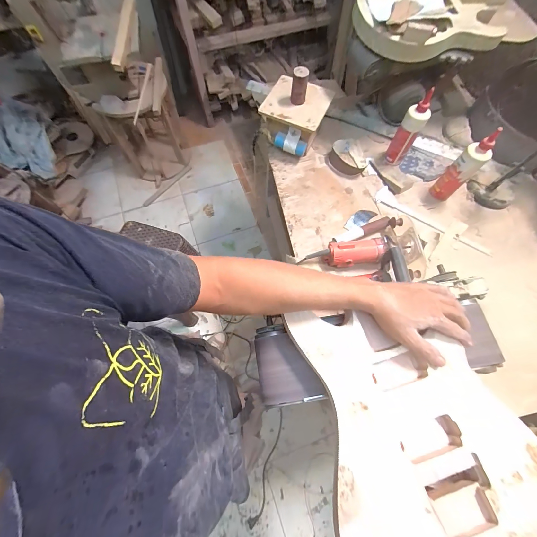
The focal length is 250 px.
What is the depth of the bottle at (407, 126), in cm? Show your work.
Edge pixels: (434, 87), (386, 161)
Actual span: about 28.3 cm
Apparent span = sqrt((434 - 386)^2 + (161 - 87)^2) = 88 px
Depth = focal length * actual span / apparent span = 250 * 28.3 / 88 = 80.4 cm
